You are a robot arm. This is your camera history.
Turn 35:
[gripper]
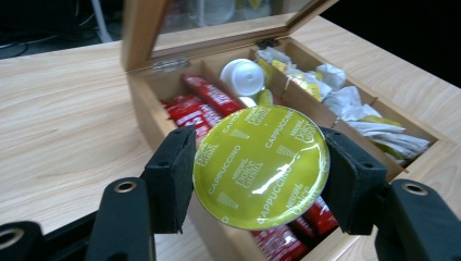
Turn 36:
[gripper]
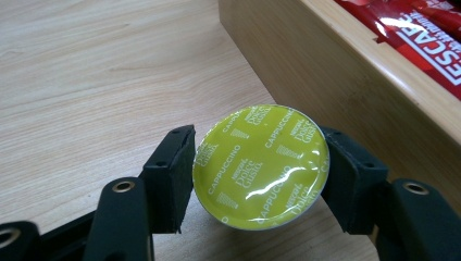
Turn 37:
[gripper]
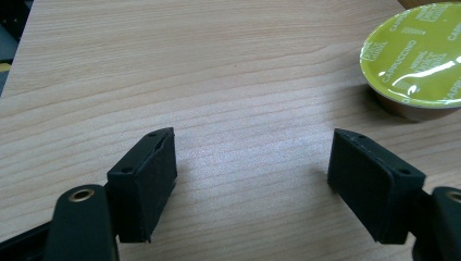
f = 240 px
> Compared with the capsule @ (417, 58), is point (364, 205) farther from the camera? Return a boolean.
False
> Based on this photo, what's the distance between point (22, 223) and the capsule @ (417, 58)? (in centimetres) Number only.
17.9
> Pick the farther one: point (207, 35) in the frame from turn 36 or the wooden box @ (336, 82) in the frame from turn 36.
point (207, 35) in the frame from turn 36
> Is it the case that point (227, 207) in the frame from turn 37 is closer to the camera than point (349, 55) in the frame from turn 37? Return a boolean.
True
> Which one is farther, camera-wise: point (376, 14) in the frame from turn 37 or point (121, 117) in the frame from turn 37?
point (376, 14) in the frame from turn 37
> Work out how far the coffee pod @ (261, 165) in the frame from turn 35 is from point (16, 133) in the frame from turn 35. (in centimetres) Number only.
30.1
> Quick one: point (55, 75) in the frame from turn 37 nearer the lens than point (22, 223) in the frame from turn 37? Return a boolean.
False
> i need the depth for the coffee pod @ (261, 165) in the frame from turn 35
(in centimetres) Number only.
7.8
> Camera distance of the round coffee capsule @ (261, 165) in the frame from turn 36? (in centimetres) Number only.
7.7
